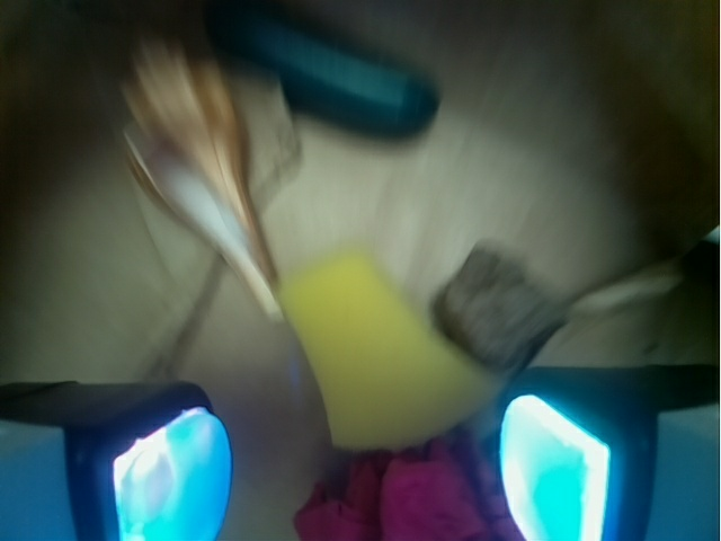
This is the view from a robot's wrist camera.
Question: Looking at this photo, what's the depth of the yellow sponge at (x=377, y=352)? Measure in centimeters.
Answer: 9.0 cm

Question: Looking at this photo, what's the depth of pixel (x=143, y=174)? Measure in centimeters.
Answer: 9.4 cm

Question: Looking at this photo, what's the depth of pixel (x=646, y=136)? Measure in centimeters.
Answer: 10.4 cm

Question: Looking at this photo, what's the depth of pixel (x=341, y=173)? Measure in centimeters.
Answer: 12.0 cm

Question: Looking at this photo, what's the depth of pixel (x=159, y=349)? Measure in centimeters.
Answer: 11.2 cm

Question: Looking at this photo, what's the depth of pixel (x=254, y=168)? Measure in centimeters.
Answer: 11.4 cm

